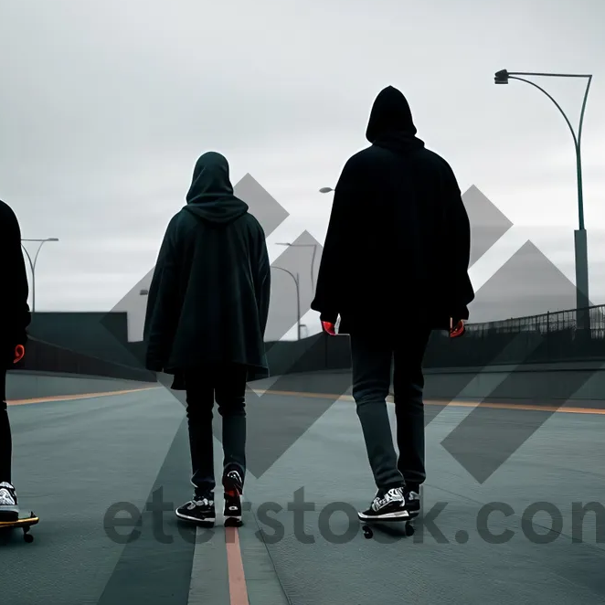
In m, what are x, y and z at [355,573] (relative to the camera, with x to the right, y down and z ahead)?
(0.23, 1.19, 4.51)

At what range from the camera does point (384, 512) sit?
5463 millimetres

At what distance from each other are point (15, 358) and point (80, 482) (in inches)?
107

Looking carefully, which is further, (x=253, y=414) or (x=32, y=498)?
(x=253, y=414)

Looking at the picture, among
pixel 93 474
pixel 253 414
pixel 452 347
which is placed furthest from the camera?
pixel 452 347

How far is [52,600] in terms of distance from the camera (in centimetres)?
407

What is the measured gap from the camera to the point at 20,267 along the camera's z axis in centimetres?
594

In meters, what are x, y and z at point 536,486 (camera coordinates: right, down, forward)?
(1.71, 1.35, 7.48)

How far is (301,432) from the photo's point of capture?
14158 millimetres

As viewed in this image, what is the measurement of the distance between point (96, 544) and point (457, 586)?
2.04 m

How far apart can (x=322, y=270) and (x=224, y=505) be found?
73.6 inches

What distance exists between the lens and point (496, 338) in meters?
31.8

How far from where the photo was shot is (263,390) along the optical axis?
56.6 meters

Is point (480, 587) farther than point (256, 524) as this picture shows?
No

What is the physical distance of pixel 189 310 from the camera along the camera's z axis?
602cm

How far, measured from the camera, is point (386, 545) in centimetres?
520

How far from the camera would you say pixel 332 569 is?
15.2ft

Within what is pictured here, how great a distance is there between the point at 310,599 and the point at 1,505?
7.29 feet

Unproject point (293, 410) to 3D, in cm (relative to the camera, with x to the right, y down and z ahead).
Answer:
(-18, 228, 2181)

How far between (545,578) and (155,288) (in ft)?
9.54

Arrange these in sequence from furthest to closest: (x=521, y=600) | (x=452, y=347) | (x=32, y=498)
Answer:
(x=452, y=347) > (x=32, y=498) > (x=521, y=600)

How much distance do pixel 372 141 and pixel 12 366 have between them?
2.36m

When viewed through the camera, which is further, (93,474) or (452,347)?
(452,347)
